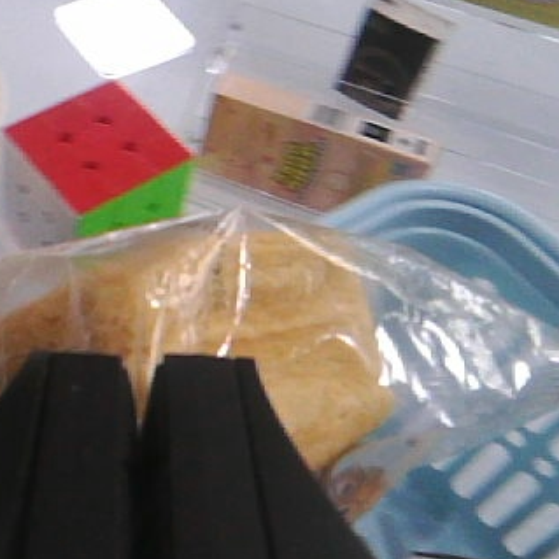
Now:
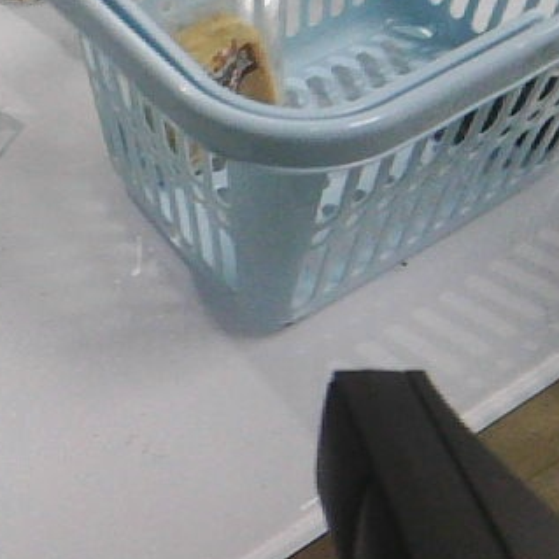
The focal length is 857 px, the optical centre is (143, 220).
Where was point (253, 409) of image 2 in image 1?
out of view
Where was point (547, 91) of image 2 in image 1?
out of view
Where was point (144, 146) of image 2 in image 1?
out of view
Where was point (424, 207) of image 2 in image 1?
out of view
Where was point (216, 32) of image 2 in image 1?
hidden
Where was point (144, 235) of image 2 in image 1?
out of view
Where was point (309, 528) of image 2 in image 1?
out of view
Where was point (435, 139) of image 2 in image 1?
out of view
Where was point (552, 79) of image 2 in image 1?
out of view
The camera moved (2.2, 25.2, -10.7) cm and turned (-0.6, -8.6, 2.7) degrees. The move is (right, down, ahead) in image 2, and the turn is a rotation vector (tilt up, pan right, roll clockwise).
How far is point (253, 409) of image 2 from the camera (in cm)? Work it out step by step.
Match in image 1: out of view, so can't triangulate
Depth ≈ 43.5 cm
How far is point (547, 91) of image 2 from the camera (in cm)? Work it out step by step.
Match in image 1: out of view, so can't triangulate
Depth ≈ 43.0 cm
